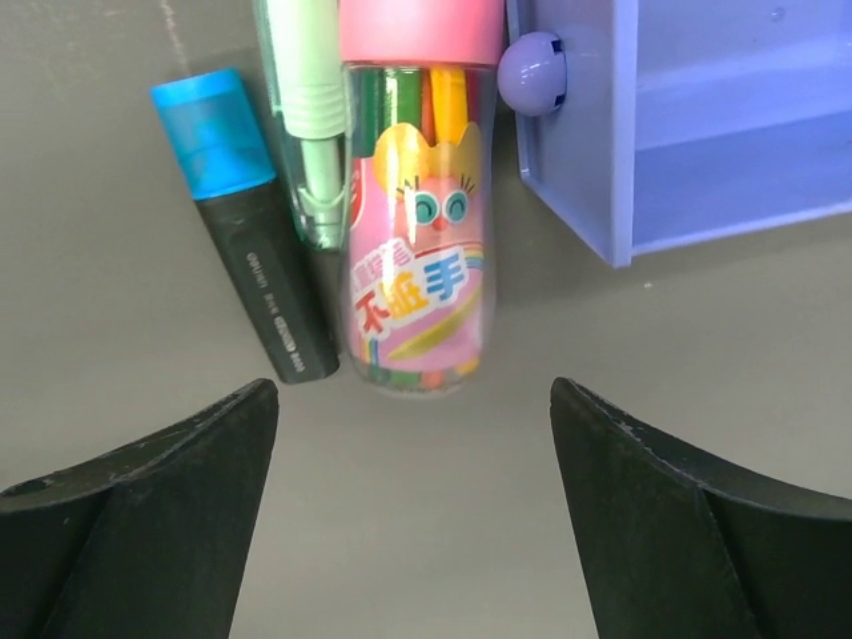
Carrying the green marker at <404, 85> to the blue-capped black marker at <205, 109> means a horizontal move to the left in the frame.
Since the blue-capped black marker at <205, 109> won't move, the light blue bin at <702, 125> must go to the left in the image to meet it.
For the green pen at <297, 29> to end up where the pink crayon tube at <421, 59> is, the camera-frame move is 3.4 cm to the right, 1.6 cm down and 1.5 cm back.
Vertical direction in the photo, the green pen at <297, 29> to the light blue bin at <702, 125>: down.
